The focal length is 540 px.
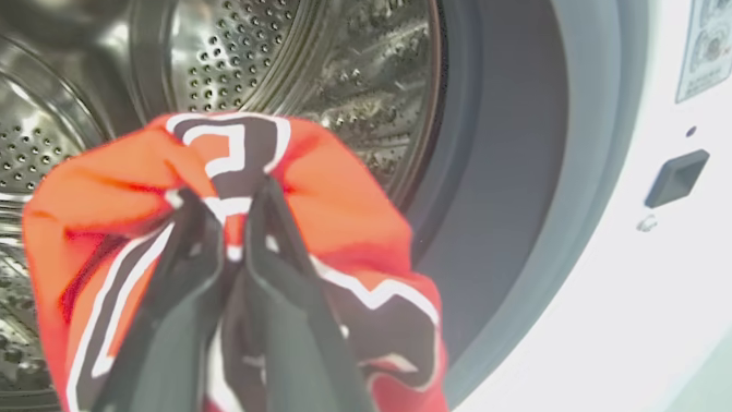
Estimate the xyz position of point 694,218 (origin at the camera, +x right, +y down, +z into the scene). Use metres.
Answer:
(0.130, 0.004, 0.246)

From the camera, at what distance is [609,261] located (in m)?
0.24

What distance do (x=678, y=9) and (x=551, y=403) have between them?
22.1cm

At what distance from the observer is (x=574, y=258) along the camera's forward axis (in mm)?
225

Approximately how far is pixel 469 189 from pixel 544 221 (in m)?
0.05

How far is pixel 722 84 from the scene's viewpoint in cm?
19.6

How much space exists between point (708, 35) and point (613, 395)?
0.20 meters

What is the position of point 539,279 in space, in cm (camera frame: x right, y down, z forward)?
(6.9, 2.9, 24.0)

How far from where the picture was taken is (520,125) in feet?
0.74

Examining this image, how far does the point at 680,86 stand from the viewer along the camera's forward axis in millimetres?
187

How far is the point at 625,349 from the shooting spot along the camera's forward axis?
0.30m

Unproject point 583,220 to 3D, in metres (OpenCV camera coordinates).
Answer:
(0.078, 0.005, 0.217)

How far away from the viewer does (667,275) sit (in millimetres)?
271

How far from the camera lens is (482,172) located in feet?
0.85

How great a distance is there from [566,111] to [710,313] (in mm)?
150

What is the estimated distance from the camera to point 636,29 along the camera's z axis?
16.1 cm
